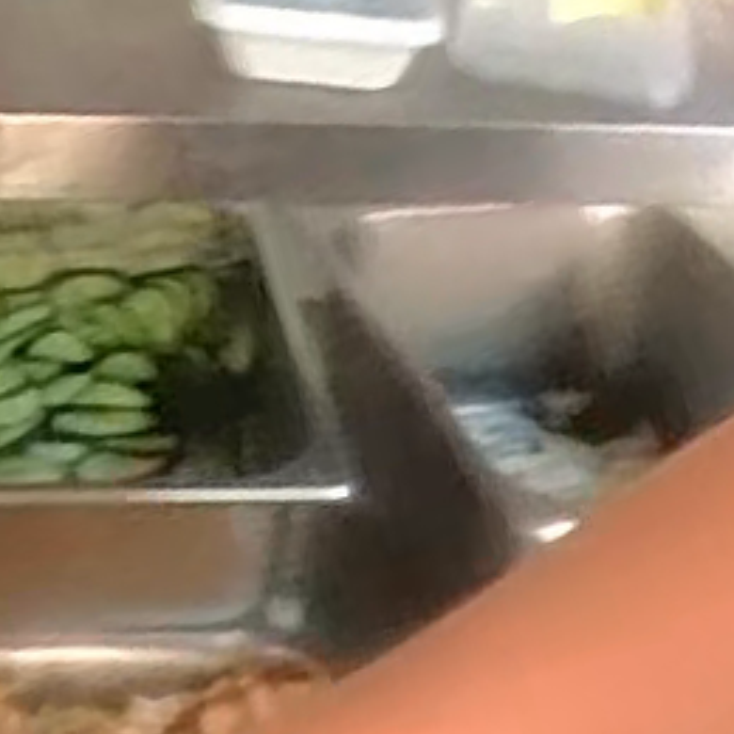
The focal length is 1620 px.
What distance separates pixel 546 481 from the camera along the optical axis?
990mm

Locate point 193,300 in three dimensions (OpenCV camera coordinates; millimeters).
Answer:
(-102, -39, 950)

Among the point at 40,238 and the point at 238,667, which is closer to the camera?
the point at 238,667

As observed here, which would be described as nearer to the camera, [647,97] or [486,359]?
[647,97]

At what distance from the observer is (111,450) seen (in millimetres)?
883

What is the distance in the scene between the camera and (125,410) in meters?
0.90

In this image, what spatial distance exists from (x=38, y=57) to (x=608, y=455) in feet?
1.50

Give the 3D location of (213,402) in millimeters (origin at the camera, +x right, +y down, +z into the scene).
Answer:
(-87, 20, 917)

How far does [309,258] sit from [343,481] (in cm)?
23.7

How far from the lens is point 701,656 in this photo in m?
0.40

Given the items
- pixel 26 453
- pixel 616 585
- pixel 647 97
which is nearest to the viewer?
pixel 616 585

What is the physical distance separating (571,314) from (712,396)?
0.434 ft

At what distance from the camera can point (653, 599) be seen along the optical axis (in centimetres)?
41.0

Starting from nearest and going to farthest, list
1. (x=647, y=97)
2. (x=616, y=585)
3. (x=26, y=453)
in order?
(x=616, y=585) → (x=647, y=97) → (x=26, y=453)

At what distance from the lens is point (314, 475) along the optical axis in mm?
733

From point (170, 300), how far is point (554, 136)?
294 millimetres

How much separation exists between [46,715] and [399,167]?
296mm

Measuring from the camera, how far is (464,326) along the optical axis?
101.8cm

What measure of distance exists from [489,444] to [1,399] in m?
0.34

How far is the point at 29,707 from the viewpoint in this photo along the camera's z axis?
0.74 metres

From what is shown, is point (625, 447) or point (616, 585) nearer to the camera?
point (616, 585)

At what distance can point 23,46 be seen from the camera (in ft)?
2.47

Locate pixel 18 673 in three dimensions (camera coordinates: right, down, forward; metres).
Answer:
(-0.161, 0.141, 0.751)
